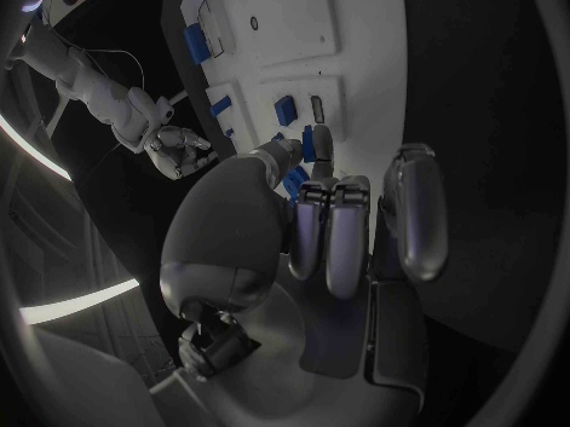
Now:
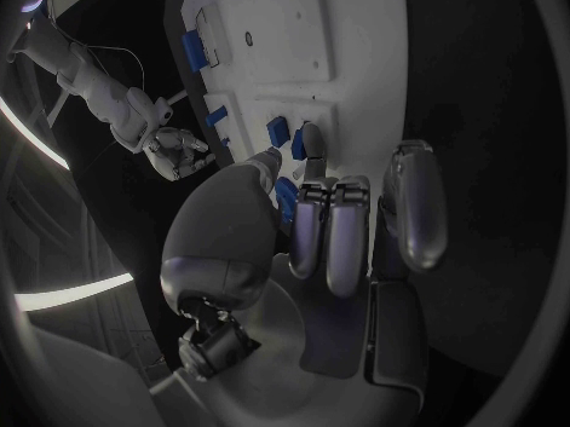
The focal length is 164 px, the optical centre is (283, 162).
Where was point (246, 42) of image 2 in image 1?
[251, 27]
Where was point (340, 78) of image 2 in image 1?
[346, 50]
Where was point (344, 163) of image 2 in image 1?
[351, 137]
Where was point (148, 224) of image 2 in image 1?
[151, 227]
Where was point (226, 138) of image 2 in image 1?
[230, 129]
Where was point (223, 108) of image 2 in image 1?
[226, 97]
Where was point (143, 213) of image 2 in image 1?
[146, 216]
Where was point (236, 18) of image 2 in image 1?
[241, 5]
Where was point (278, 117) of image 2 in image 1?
[285, 97]
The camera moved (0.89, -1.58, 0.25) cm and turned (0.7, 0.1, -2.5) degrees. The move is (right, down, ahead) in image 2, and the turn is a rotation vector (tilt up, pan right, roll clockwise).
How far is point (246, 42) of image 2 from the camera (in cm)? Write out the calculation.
In image 1: (251, 27)
Lens distortion: too large to triangulate
Depth ≈ 14.7 cm
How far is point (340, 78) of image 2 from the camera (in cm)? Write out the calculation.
In image 1: (346, 50)
Lens distortion: too large to triangulate
Depth ≈ 10.3 cm
